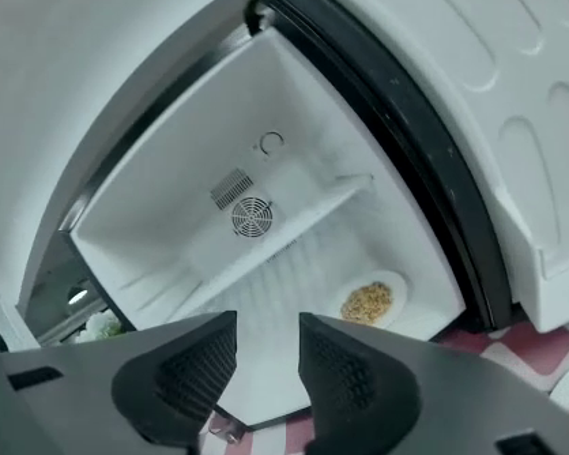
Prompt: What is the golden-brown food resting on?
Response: A white plate

Prompt: Say the depth of the fridge at (x=369, y=301). Reply in plain English.
Response: That's 0.333 m.

Prompt: Under 0.9 m from the camera, the spot at pixel (x=183, y=194)?
Response: Yes

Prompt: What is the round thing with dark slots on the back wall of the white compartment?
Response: It is a vent or fan grille.

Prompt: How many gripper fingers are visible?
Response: Two

